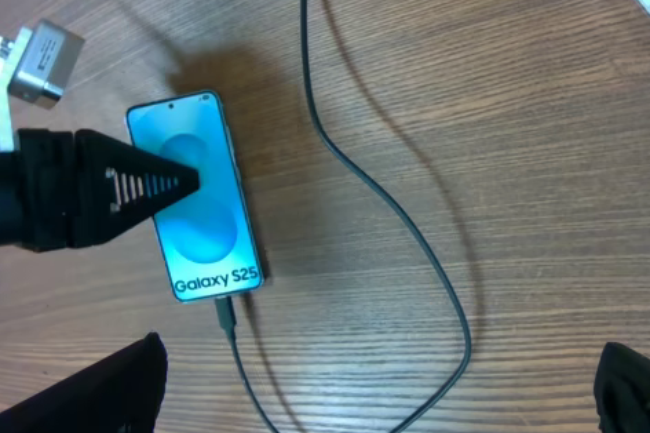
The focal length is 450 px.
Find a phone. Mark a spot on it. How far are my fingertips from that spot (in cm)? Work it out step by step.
Where the fingertips would meet: at (380, 362), depth ≈ 9.5 cm
Phone: at (179, 130), depth ≈ 30.9 cm
Forward = object depth - fingertip depth = 30.9 - 9.5 = 21.4 cm
Right of the fingertips ≈ -13.9 cm
Down from the fingertips ≈ -8.2 cm
Total distance = sqrt(forward^2 + right^2 + down^2) = sqrt(21.4^2 + (-13.9)^2 + (-8.2)^2) = 26.8 cm
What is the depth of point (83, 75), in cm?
36.3
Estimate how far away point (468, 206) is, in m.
0.265
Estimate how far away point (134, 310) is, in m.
0.388
